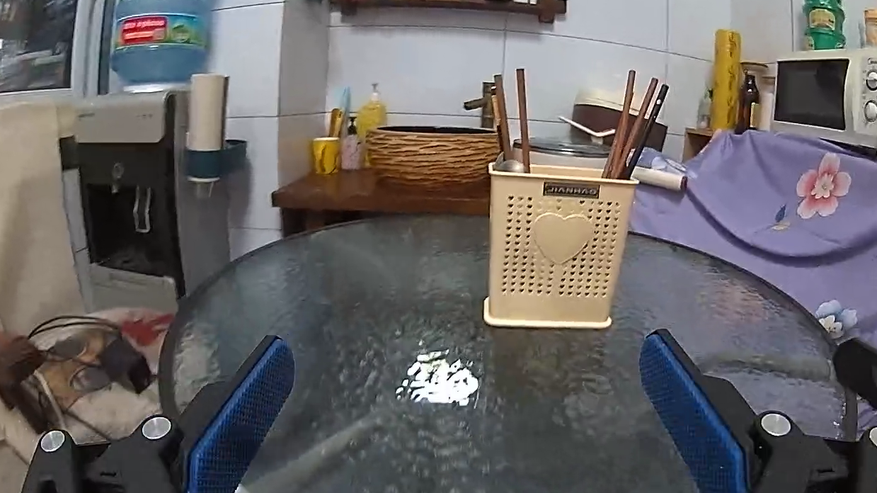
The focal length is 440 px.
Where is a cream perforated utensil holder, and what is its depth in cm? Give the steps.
Pixel: (557, 244)
Edges: (490, 244), (623, 249)
Apparent span = sqrt((623 - 490)^2 + (249 - 244)^2) = 133 px
Physical span ≈ 13.0 cm
Depth = focal length * physical span / apparent span = 440 * 13.0 / 133 = 43.0 cm
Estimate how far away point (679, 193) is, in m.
0.956
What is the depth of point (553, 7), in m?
1.285
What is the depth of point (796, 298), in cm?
66.7
